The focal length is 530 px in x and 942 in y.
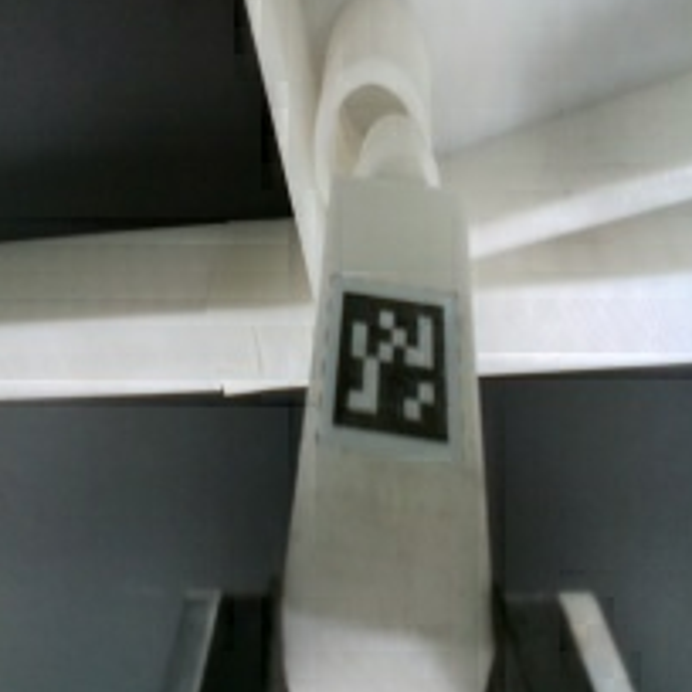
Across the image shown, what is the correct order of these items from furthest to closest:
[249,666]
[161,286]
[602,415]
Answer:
[602,415], [161,286], [249,666]

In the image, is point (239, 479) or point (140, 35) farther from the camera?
point (239, 479)

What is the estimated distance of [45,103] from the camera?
0.616 feet

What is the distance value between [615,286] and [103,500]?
240 millimetres

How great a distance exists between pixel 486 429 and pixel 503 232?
8.4 centimetres

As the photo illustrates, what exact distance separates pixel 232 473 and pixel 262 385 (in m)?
0.079

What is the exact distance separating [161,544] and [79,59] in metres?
0.154

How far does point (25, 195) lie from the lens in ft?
0.668

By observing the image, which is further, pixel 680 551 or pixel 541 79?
pixel 680 551

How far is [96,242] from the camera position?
205 mm

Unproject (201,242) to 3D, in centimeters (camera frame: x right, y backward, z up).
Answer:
(-5.3, -19.6, 2.1)

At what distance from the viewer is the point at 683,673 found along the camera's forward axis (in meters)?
0.286

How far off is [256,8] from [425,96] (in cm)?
4.4

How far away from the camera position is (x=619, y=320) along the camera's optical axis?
0.537ft

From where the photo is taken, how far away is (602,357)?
0.556 ft

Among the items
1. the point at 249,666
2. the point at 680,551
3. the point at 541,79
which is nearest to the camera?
the point at 249,666

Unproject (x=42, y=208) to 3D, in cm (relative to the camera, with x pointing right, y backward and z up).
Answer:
(-11.6, -20.6, 2.9)

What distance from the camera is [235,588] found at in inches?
11.59

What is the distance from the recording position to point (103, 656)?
0.336 meters

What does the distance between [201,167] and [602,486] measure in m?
0.184

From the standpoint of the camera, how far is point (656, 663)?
0.932 ft

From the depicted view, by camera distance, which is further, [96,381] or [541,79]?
[96,381]

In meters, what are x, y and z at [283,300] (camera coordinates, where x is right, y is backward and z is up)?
(-0.021, -0.177, 0.009)
